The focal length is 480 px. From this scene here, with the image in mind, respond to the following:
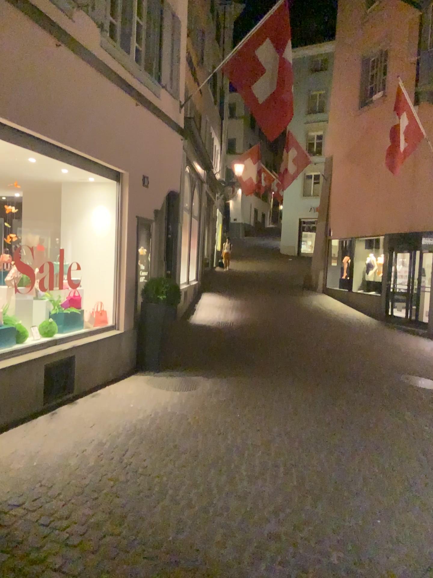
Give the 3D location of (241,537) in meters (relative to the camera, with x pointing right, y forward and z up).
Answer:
(0.16, 2.99, -1.59)

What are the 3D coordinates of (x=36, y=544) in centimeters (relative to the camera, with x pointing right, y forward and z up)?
(-97, 261, -142)

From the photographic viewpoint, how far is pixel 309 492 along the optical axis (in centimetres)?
377

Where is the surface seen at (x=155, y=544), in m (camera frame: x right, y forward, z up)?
(-0.35, 2.78, -1.51)

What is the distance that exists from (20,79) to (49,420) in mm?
3059

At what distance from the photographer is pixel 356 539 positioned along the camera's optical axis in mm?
3217

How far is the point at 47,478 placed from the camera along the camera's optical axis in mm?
3379

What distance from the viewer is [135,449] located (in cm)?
411

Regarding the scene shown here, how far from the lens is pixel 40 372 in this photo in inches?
184

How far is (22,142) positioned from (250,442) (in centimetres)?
347

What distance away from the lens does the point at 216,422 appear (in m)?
5.00

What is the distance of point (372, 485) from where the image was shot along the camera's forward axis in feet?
13.5

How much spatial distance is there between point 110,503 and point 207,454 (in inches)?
48.4

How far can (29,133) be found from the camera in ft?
14.1

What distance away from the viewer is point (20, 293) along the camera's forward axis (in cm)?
471
